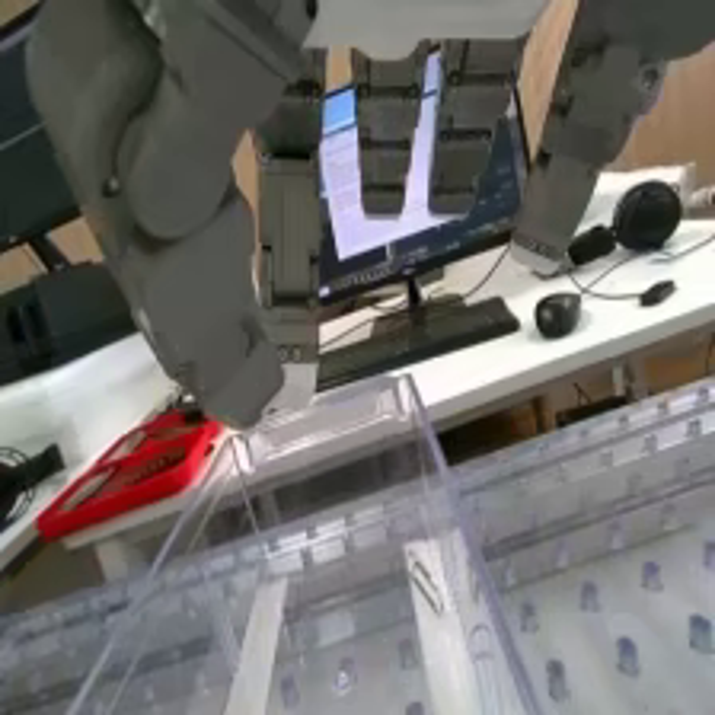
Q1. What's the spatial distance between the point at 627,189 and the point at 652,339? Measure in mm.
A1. 481 mm

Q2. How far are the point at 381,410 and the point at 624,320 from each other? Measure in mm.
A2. 503 mm

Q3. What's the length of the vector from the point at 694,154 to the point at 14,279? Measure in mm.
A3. 3787 mm

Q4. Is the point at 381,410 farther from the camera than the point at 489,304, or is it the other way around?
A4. the point at 489,304

